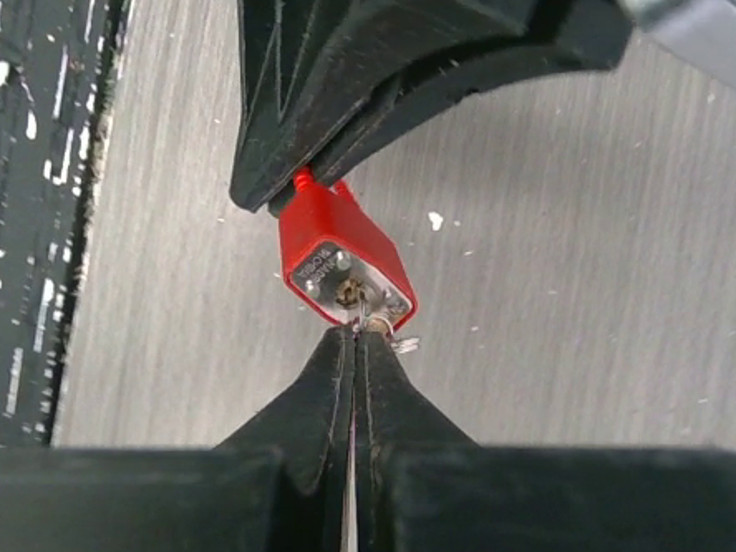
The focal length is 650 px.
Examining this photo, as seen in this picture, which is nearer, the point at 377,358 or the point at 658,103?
the point at 377,358

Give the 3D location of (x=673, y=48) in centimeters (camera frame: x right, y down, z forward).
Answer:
(3.7, -2.7, 7.7)

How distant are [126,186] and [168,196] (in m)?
0.023

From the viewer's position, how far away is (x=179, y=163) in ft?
1.194

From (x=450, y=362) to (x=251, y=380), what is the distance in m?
0.117

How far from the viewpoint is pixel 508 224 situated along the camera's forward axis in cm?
38.4

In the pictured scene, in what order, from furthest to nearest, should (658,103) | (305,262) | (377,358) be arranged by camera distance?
(658,103) → (305,262) → (377,358)

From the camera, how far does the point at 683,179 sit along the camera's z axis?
393mm

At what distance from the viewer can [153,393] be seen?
371mm

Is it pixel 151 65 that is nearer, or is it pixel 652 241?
pixel 151 65

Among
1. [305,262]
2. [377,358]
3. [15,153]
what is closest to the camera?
[377,358]

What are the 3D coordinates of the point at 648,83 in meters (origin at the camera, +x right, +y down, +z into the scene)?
(0.168, -0.115, 0.387)

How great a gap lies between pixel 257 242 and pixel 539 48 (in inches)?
10.25

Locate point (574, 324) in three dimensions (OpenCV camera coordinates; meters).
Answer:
(0.124, 0.029, 0.393)

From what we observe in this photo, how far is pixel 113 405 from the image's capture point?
1.213 ft

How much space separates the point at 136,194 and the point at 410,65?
248mm

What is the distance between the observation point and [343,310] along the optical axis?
0.521 feet

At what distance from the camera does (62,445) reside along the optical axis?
36.9cm

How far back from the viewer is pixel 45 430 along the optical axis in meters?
0.367

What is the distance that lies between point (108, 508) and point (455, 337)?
36.0 cm

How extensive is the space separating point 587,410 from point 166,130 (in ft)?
0.977

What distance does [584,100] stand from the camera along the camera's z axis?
384 millimetres

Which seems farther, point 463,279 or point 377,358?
point 463,279
